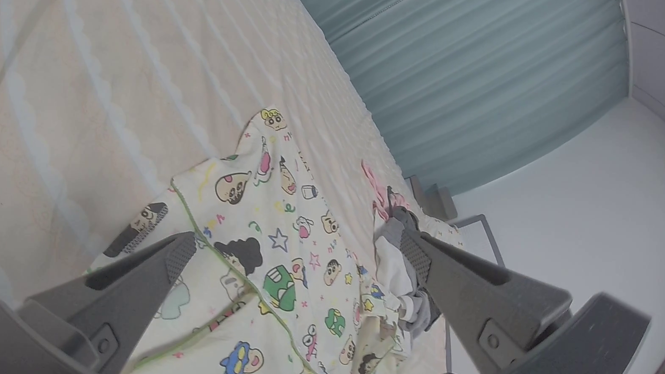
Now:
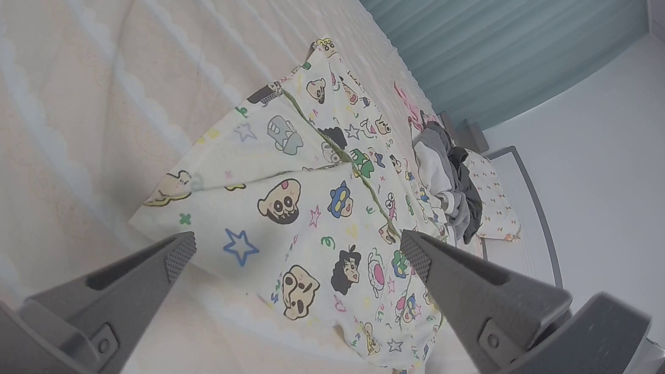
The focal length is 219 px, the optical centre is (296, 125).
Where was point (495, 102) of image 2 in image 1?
[467, 169]
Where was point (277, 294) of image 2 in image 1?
out of view
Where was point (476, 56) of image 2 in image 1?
[452, 123]
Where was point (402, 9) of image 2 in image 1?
[382, 71]
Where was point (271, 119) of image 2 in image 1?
hidden
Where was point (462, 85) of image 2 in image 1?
[435, 151]
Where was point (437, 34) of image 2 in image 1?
[415, 99]
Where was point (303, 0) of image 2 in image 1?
[261, 66]
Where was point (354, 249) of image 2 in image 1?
out of view
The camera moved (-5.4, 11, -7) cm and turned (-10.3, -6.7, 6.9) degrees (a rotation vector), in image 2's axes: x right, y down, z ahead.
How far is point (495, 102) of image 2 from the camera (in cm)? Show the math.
In image 1: (467, 169)
Lens distortion: too large to triangulate
Depth ≈ 143.9 cm
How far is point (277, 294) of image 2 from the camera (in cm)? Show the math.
In image 1: out of view, so can't triangulate
Depth ≈ 14.1 cm
